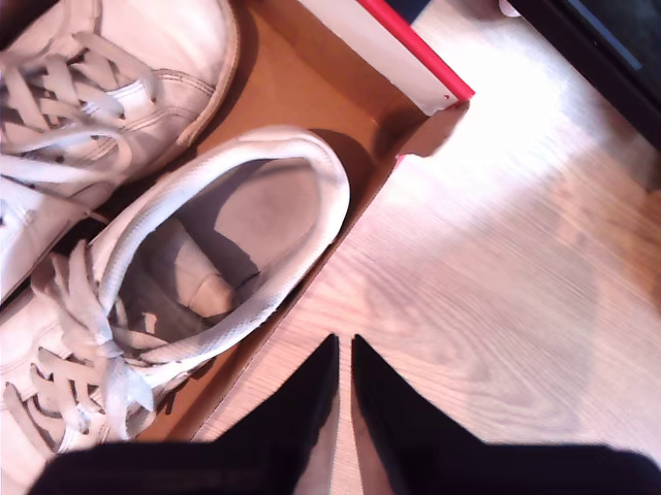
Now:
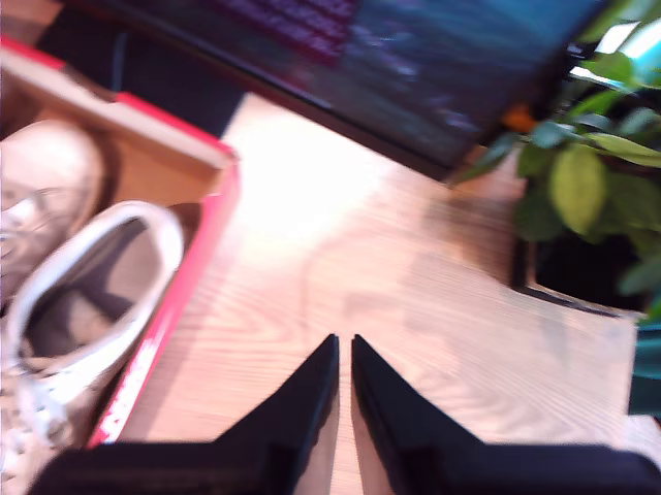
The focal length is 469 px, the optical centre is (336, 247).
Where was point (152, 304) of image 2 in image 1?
[291, 287]
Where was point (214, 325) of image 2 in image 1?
[325, 295]
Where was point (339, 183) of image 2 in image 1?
[520, 149]
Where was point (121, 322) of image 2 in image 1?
[250, 303]
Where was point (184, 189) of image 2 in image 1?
[332, 110]
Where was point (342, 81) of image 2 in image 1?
out of view
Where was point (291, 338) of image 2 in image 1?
[413, 334]
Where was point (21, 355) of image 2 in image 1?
[112, 323]
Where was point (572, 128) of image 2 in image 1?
out of view
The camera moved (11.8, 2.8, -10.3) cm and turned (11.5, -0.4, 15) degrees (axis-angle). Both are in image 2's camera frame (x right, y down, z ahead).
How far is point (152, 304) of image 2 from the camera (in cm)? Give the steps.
Same point in image 1: (291, 287)
Lens distortion: small
Without the rotation = (291, 287) rotated by (-11.5, 0.4, -15) degrees = (317, 394)
Parallax in x = 317 - 152 = 165 px
Pixels from centre = 317 - 336 = -19 px
Depth = (focal length * move right - pixels from centre * move ahead) / parallax = (469 * 11.8 - (-19) * (-10.3)) / 165 = (5534.2 - 195.7) / 165 = 5338.5 / 165 = 32.4 cm
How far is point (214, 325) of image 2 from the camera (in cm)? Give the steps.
Same point in image 1: (325, 295)
Lens distortion: small
Without the rotation = (325, 295) rotated by (-11.5, 0.4, -15) degrees = (354, 393)
Parallax in x = 354 - 214 = 140 px
Pixels from centre = 354 - 336 = 18 px
Depth = (focal length * move right - pixels from centre * move ahead) / parallax = (469 * 11.8 - 18 * (-10.3)) / 140 = (5534.2 - (-185.4)) / 140 = 5719.6 / 140 = 40.9 cm
